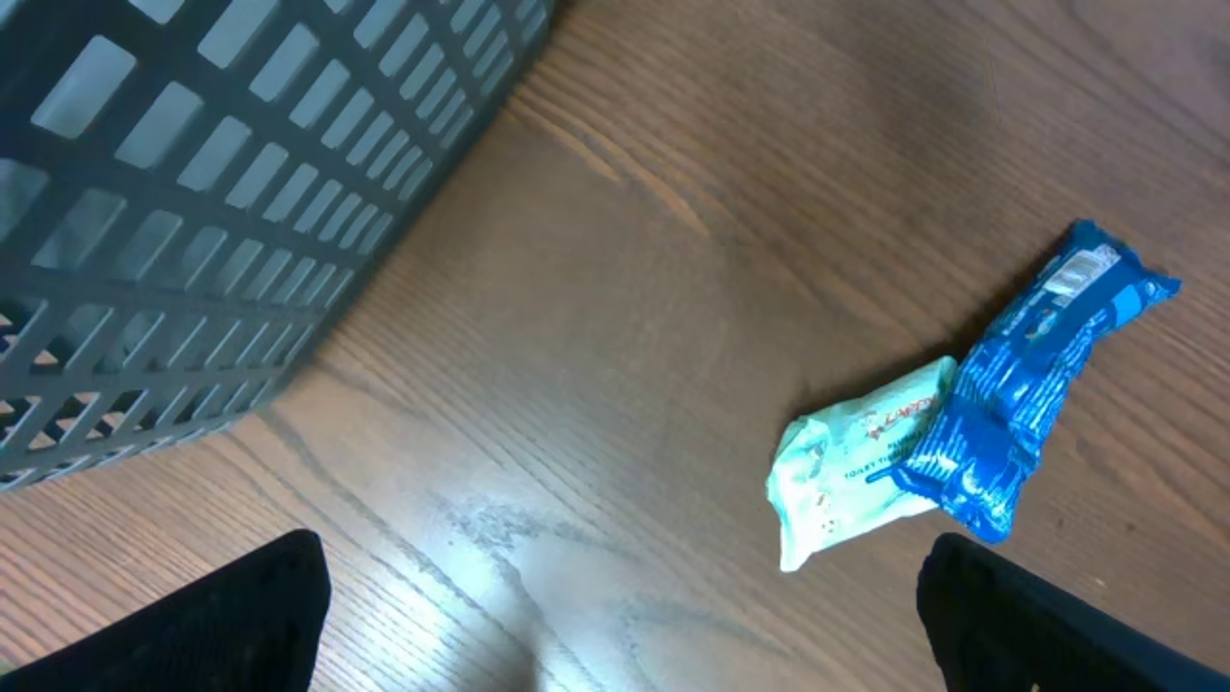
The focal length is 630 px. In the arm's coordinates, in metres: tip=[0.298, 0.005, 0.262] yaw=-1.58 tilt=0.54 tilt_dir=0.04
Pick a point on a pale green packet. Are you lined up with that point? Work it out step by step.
Pale green packet: at (842, 443)
Spot straight below the gripper: (630, 445)
Offset right in the image ≈ 0.114 m
Offset up in the image ≈ 0.005 m
Image right, in the arm's axes = (cos(yaw), sin(yaw)) = (cos(-1.58), sin(-1.58)) = (-0.009, -1.000)
Image up, in the arm's axes = (-sin(yaw), cos(yaw)) = (1.000, -0.009)
Move = offset right · image right + offset up · image up = 0.114 · (-0.009, -1.000) + 0.005 · (1.000, -0.009) = (0.004, -0.114) m
Target = tip + move = (0.298, 0.005) + (0.004, -0.114) = (0.302, -0.109) m
Distance to move = √(0.004² + (-0.114)²) = 0.114 m
Lined up (within 0.02 m)? 0.114 ≥ 0.02, so no
